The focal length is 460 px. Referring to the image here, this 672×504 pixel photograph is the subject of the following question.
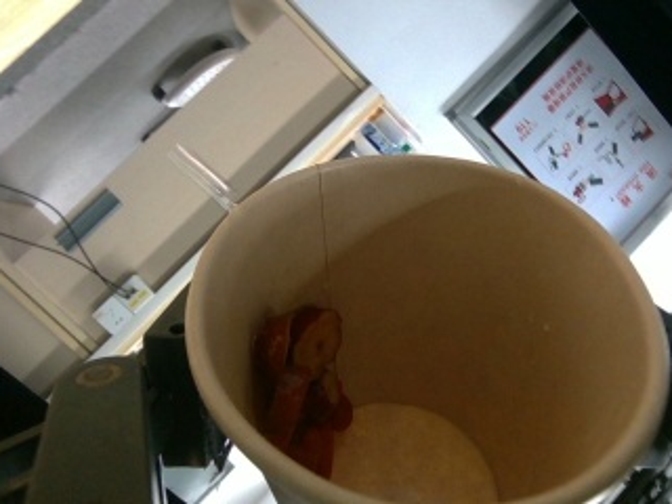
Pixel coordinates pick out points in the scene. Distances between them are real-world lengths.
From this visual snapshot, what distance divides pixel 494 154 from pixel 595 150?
34.7 centimetres

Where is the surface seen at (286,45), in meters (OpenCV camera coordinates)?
(-0.152, -0.647, 1.430)

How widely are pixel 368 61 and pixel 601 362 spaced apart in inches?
58.51

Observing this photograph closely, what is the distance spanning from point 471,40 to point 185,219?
3.481 ft

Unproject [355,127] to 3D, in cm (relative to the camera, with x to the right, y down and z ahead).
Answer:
(6.7, -40.7, 148.3)

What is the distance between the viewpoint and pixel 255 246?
9.0 centimetres

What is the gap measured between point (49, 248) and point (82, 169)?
641mm

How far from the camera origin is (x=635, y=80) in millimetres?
1309

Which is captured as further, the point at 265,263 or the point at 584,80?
the point at 584,80

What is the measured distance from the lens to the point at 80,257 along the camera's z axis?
1.39m

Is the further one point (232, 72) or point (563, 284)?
point (232, 72)

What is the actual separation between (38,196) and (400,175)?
2.10 metres

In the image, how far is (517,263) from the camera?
9.9cm

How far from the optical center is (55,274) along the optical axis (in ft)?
4.57

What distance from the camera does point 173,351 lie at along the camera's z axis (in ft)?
0.24

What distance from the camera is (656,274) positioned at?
59.40 inches

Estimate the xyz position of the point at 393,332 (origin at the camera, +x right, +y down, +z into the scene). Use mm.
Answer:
(18, 25, 139)

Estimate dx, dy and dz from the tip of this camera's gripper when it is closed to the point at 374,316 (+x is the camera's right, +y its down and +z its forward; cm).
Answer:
(-0.3, 1.2, 2.3)

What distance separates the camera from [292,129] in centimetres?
142.9

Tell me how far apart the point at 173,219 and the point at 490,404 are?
54.84 inches

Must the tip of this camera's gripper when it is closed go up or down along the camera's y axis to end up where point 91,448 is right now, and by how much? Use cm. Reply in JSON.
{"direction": "down", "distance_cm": 1.6}

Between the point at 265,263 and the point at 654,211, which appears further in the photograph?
the point at 654,211

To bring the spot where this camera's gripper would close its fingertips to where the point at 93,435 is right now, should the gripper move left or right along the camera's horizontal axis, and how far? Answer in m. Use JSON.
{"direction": "left", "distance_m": 0.044}

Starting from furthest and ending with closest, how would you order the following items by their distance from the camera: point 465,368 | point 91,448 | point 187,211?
1. point 187,211
2. point 465,368
3. point 91,448

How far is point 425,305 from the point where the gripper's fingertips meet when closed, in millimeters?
23

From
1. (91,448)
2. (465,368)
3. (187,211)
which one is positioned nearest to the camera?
(91,448)

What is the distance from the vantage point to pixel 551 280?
0.297 ft
